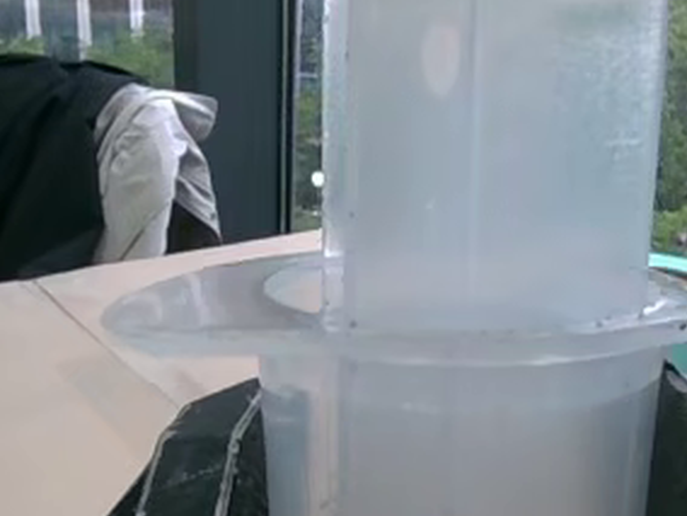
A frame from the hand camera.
What's the depth of the spot at 371,102 in this frame? Use centimetres. Format: JSON
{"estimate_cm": 7.8}

The spot at 499,367 to the spot at 366,117, how far? Use centimetres. Format: JSON
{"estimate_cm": 2.3}

In this picture, how far from the camera is the spot at 562,209? Use centimetres. Format: JSON
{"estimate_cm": 7.8}

Tell me how far into the scene the spot at 523,396 sits, measured from the camera. Use centimetres. Format: JSON
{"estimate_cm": 7.6}

From the camera, how far is the spot at 451,6? Use centimetres. Format: JSON
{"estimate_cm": 7.7}

